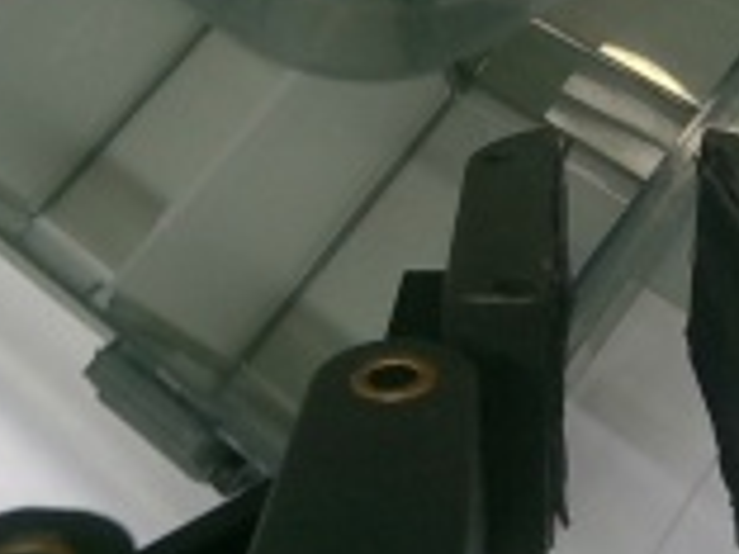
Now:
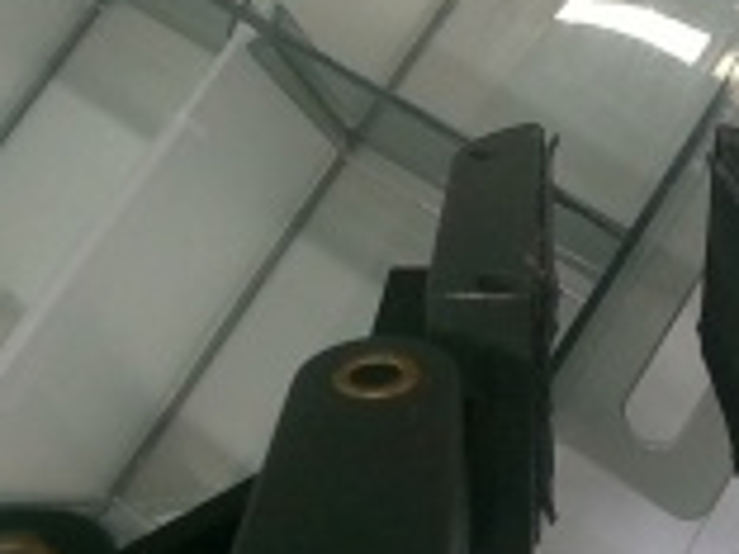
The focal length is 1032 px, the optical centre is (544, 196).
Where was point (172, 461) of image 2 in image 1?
[293, 338]
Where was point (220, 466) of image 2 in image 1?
[333, 343]
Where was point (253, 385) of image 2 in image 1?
[365, 279]
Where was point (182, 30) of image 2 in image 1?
out of view
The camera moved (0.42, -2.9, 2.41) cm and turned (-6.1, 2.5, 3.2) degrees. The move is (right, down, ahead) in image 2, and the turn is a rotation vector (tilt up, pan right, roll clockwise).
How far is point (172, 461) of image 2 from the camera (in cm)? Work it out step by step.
In image 1: (293, 338)
Lens distortion: small
Without the rotation = (293, 338) rotated by (6.1, -2.5, -3.2) degrees = (253, 243)
Disparity in y = 243 − 461 = -218 px
Pixels from centre = 243 − 196 = 47 px
Depth = (focal length × move down − pixels from centre × move ahead) ÷ disparity = (1032 × (-2.9) − 47 × 2.41) ÷ (-218) = (-2992.8 − 113.27) ÷ (-218) = -3106.07 ÷ (-218) = 14.2 cm
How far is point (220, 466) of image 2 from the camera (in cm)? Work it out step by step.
In image 1: (333, 343)
Lens distortion: small
Without the rotation = (333, 343) rotated by (6.1, -2.5, -3.2) degrees = (294, 246)
Disparity in y = 246 − 466 = -220 px
Pixels from centre = 246 − 196 = 50 px
Depth = (focal length × move down − pixels from centre × move ahead) ÷ disparity = (1032 × (-2.9) − 50 × 2.41) ÷ (-220) = (-2992.8 − 120.5) ÷ (-220) = -3113.3 ÷ (-220) = 14.2 cm
